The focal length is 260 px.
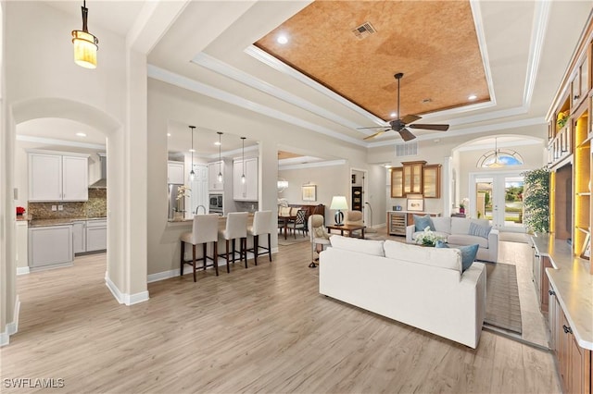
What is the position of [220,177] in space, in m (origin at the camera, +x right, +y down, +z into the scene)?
(-2.00, -0.52, 6.67)

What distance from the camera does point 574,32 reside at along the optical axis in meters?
2.86

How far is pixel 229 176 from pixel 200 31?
18.0 ft

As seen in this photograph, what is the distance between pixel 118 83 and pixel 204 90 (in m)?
1.53

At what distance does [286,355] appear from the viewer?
2.27 meters

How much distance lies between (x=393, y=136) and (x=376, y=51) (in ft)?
16.4

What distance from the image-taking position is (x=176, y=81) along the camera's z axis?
4.23 m

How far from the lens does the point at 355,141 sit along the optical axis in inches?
337

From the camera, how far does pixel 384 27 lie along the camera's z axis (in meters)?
3.09

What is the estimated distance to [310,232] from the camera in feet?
16.8

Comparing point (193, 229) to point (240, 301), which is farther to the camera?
point (193, 229)

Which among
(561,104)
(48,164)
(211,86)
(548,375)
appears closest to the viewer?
(548,375)

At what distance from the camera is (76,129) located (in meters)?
5.20

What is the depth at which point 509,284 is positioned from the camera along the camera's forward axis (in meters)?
4.07

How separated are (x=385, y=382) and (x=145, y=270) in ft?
10.3

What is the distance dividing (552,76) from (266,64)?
4.45 meters

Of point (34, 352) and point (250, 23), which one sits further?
point (250, 23)

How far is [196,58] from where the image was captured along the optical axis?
3.78 m

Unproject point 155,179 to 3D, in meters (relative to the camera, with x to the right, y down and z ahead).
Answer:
(-2.27, -0.28, 4.10)

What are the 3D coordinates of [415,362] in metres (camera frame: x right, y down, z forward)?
(1.02, 1.42, 2.19)

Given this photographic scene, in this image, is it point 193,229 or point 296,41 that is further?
point 193,229

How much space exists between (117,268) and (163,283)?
0.70 meters

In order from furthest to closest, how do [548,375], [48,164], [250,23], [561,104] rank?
[48,164]
[561,104]
[250,23]
[548,375]
